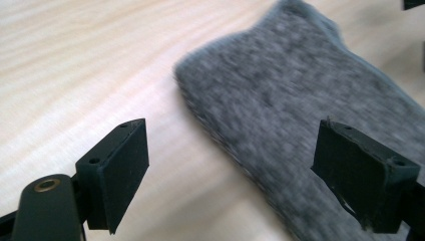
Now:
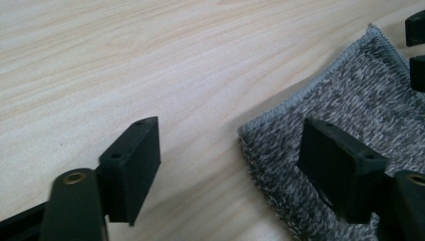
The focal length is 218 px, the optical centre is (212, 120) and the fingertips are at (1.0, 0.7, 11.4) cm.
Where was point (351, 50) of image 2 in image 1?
[272, 10]
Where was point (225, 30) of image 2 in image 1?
[170, 5]
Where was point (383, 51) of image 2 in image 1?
[300, 8]
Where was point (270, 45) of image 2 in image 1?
[208, 14]
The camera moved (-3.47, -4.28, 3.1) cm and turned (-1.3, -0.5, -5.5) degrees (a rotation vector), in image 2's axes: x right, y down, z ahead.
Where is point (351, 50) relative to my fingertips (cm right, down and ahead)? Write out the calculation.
In image 1: (272, 10)
Lens distortion: small
With the camera's turn undone = (272, 10) rotated by (1.3, 0.5, 5.5) degrees = (285, 10)
Disparity in x = 285 - 351 = -66 px
Pixels from centre = 285 - 212 = 73 px
Depth = (focal length × move right - pixels from centre × move ahead) / disparity = (218 × (-3.47) - 73 × 3.1) / (-66) = (-756.46 - 226.3) / (-66) = -982.76 / (-66) = 14.9 cm
Right of the camera = (x - centre x) × depth / focal length = (351 - 212) × 14.9 / 218 = 9.5 cm
Down from the camera = (y - centre y) × depth / focal length = (50 - 120) × 14.9 / 218 = -4.8 cm
From the fingertips = (right, down, depth) - fingertips = (9.5, -4.8, 14.9) - (1.0, 0.7, 11.4) = (8.5, -5.5, 3.5) cm
Would the fingertips close on that exact spot? no
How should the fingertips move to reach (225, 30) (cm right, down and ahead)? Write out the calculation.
In image 1: (170, 5)
Lens distortion: small
With the camera's turn undone = (170, 5) rotated by (1.3, 0.5, 5.5) degrees = (183, -5)
Disparity in x = 183 - 225 = -42 px
Pixels from centre = 183 - 212 = -29 px
Depth = (focal length × move right - pixels from centre × move ahead) / disparity = (218 × (-3.47) - (-29) × 3.1) / (-42) = (-756.46 - (-89.9)) / (-42) = -666.56 / (-42) = 15.9 cm
Right of the camera = (x - centre x) × depth / focal length = (225 - 212) × 15.9 / 218 = 0.9 cm
Down from the camera = (y - centre y) × depth / focal length = (30 - 120) × 15.9 / 218 = -6.6 cm
From the fingertips = (right, down, depth) - fingertips = (0.9, -6.6, 15.9) - (1.0, 0.7, 11.4) = (-0.1, -7.3, 4.5) cm
Would the fingertips close on that exact spot? no
